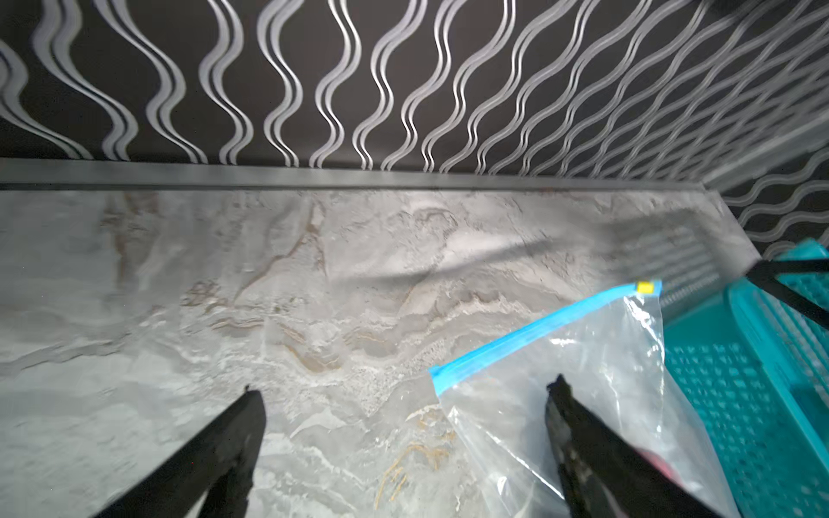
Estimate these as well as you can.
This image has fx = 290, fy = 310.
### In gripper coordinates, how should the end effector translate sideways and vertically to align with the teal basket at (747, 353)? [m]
right by 0.321 / down by 0.122

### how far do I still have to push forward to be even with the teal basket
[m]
0.134

